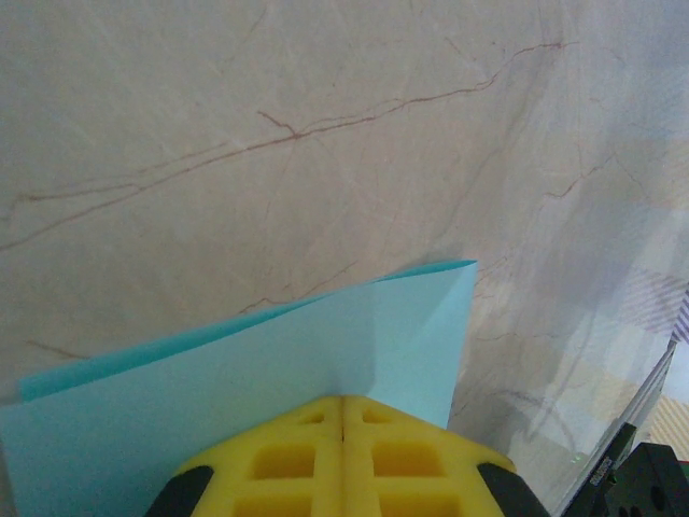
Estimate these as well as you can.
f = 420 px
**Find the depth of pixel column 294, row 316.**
7.7 cm

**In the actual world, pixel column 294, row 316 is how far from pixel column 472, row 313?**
6.9 cm

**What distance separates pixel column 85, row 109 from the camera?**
4.7 cm

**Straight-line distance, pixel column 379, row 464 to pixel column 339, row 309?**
2.9 cm

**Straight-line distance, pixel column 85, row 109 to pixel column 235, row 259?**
2.8 cm

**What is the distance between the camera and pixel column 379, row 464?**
7.2 cm

